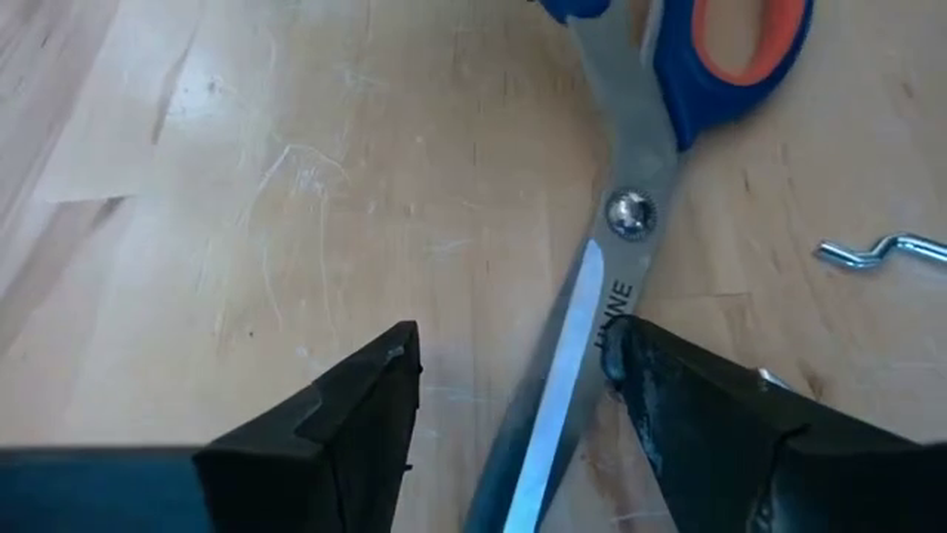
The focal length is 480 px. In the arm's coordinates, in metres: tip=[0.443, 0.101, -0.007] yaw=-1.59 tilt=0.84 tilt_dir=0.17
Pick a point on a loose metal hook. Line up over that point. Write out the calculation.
Loose metal hook: pixel (873, 253)
Spot straight below the gripper: (517, 344)
Gap right in the picture: about 0.074 m
Gap up in the picture: about 0.012 m
Picture right, in the arm's axes = (cos(yaw), sin(yaw)) = (cos(-1.59), sin(-1.59)) = (-0.019, -1.000)
Picture up, in the arm's axes = (-sin(yaw), cos(yaw)) = (1.000, -0.019)
Move = gap right * picture right + gap up * picture up = 0.074 * (-0.019, -1.000) + 0.012 * (1.000, -0.019) = (0.011, -0.074) m
Target = tip + move = (0.443, 0.101) + (0.011, -0.074) = (0.454, 0.027) m
Length of the move = sqrt(0.011^2 + (-0.074)^2) = 0.075 m
Lined up to begin with (within 0.02 m)? 0.075 >= 0.02, so no
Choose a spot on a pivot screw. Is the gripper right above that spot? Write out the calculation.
Pivot screw: pixel (631, 215)
Spot straight below the gripper: (517, 344)
Gap right in the picture: about 0.027 m
Gap up in the picture: about 0.023 m
Picture right, in the arm's axes = (cos(yaw), sin(yaw)) = (cos(-1.59), sin(-1.59)) = (-0.019, -1.000)
Picture up, in the arm's axes = (-sin(yaw), cos(yaw)) = (1.000, -0.019)
Move = gap right * picture right + gap up * picture up = 0.027 * (-0.019, -1.000) + 0.023 * (1.000, -0.019) = (0.022, -0.027) m
Target = tip + move = (0.443, 0.101) + (0.022, -0.027) = (0.465, 0.074) m
Length of the move = sqrt(0.022^2 + (-0.027)^2) = 0.035 m
Lined up (within 0.02 m)? 0.035 >= 0.02, so no
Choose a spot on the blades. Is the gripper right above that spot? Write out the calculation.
Blades: pixel (583, 341)
Spot straight below the gripper: (517, 344)
Gap right in the picture: about 0.014 m
Gap up in the picture: about -0.003 m
Picture right, in the arm's axes = (cos(yaw), sin(yaw)) = (cos(-1.59), sin(-1.59)) = (-0.019, -1.000)
Picture up, in the arm's axes = (-sin(yaw), cos(yaw)) = (1.000, -0.019)
Move = gap right * picture right + gap up * picture up = 0.014 * (-0.019, -1.000) + (-0.003) * (1.000, -0.019) = (-0.003, -0.014) m
Target = tip + move = (0.443, 0.101) + (-0.003, -0.014) = (0.440, 0.087) m
Length of the move = sqrt((-0.003)^2 + (-0.014)^2) = 0.014 m
Lined up (within 0.02 m)? 0.014 < 0.02, so yes
